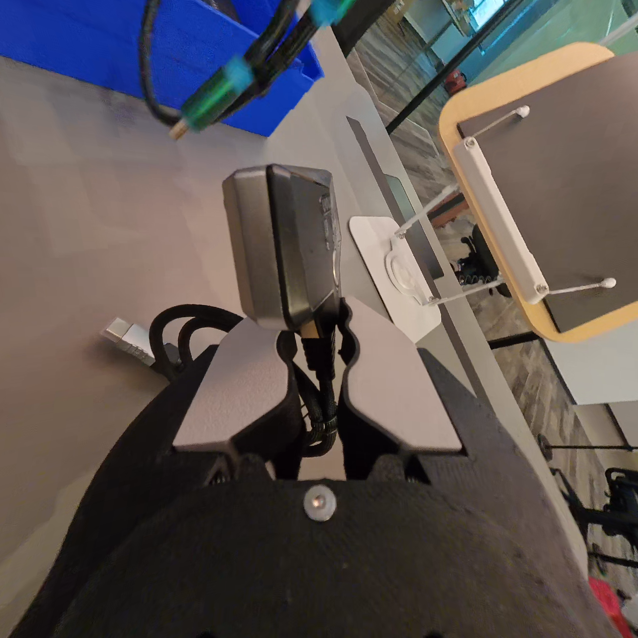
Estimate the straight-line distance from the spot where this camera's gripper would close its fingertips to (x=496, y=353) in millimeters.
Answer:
3130

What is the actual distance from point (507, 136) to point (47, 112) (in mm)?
463

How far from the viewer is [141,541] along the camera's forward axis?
0.044 meters

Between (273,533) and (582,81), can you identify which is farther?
(582,81)

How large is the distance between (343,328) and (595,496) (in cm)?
493.8

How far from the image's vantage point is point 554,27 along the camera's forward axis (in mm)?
3871

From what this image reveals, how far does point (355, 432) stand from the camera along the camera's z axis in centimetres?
7.1

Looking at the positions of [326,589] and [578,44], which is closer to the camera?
[326,589]

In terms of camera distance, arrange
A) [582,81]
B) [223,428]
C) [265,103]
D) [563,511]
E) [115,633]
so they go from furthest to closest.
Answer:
[563,511]
[582,81]
[265,103]
[223,428]
[115,633]

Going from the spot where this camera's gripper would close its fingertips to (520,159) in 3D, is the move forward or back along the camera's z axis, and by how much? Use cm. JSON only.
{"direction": "forward", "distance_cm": 18.4}

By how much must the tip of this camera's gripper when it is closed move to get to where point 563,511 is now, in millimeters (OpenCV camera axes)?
(537, 433, 446)

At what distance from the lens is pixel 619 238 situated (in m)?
0.318

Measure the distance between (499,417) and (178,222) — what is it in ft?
2.107

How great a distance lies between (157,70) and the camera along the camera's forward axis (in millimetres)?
240

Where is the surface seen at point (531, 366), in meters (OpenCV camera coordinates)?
(2.603, 0.580, 3.279)

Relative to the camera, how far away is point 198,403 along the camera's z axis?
0.072 metres

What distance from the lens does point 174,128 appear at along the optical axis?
0.118m

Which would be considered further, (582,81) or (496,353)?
(496,353)

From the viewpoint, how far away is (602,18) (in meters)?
3.697

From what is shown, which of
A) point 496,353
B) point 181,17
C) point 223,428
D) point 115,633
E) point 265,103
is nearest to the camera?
point 115,633

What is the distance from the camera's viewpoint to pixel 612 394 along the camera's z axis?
352.4cm

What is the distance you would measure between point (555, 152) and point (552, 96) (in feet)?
0.242

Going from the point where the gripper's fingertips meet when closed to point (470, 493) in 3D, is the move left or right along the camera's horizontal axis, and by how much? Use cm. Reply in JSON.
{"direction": "right", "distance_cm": 3.1}

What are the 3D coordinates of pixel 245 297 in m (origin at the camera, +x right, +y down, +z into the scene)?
(-0.019, -0.006, 0.069)

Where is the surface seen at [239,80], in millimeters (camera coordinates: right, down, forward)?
(-32, -95, 107)

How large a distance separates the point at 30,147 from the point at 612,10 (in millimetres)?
6815

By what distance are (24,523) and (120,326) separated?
108 mm
